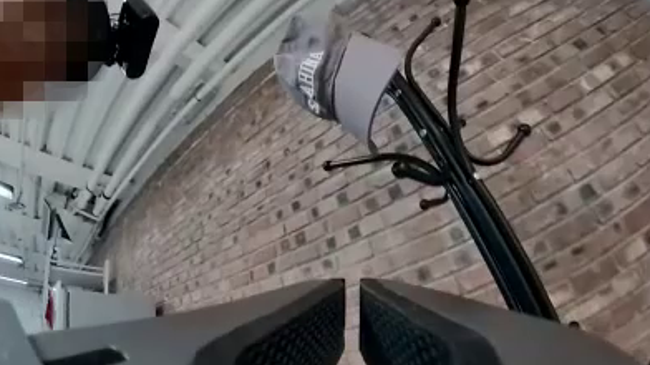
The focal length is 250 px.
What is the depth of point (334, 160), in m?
0.892
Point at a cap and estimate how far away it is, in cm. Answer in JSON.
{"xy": [339, 72], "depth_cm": 29.4}
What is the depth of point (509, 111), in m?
0.648
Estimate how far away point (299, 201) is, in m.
0.903
